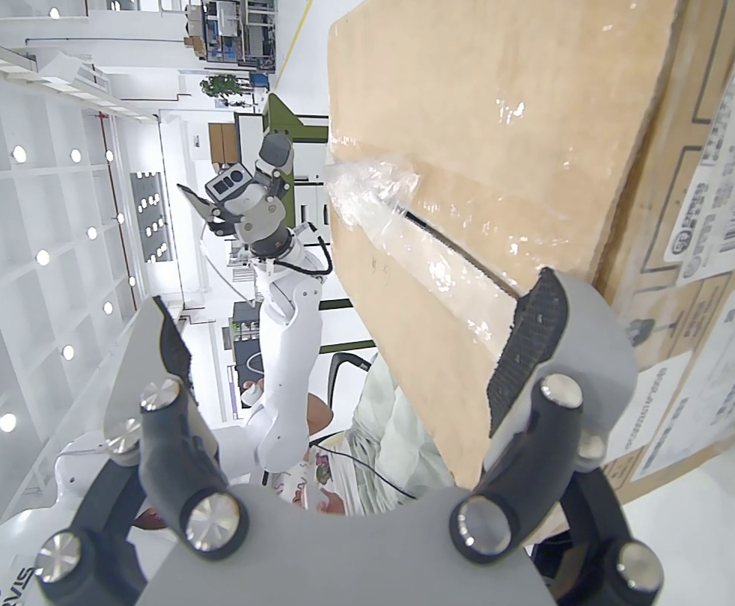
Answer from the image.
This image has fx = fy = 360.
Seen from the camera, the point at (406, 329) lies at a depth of nine inches.
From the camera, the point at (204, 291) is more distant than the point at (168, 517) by two hundred fifty-three inches.
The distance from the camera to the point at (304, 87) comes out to one hundred fifty inches.
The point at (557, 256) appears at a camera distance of four inches.
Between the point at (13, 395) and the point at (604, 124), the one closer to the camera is the point at (604, 124).
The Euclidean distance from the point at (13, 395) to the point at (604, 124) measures two hundred twenty-six inches.
